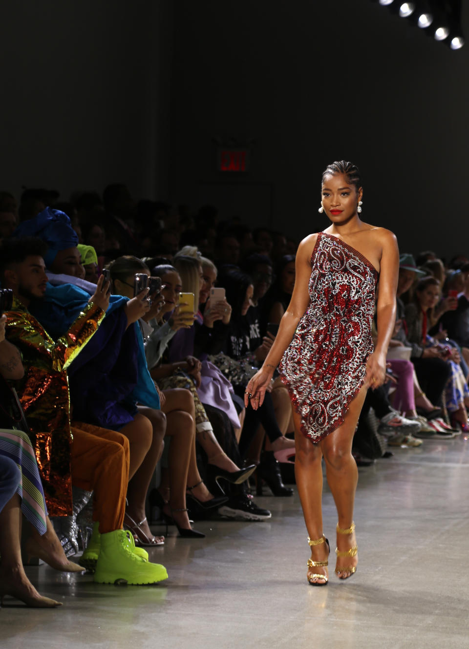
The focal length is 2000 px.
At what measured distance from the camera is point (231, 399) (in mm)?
8914

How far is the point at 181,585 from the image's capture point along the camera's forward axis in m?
6.10

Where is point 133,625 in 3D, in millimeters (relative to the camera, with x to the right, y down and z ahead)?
(-264, 789, 5238)

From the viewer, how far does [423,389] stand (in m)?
15.0

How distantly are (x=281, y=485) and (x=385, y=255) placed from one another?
3450 mm

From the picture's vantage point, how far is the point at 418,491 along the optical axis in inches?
383

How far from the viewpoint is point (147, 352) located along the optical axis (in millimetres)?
7973

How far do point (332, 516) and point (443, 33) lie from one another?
14.2 m

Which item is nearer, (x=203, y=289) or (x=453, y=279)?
(x=203, y=289)

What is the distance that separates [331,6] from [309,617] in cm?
1872

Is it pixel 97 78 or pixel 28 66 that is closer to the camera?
pixel 28 66

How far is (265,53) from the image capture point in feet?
78.1

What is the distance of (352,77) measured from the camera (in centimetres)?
2369

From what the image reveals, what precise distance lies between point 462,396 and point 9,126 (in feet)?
13.1

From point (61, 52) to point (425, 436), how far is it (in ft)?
16.6

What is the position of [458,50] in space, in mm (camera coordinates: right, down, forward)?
(2667, -3269, 23812)

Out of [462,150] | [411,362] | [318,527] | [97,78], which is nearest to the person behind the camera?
[318,527]

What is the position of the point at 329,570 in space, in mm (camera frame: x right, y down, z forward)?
(310, 805, 6551)

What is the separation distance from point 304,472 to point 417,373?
28.2 feet

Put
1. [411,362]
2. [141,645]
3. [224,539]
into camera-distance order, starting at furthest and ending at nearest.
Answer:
1. [411,362]
2. [224,539]
3. [141,645]

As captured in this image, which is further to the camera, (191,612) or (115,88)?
(115,88)

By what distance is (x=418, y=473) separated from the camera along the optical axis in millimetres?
10922

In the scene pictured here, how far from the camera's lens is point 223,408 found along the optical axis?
28.8 feet
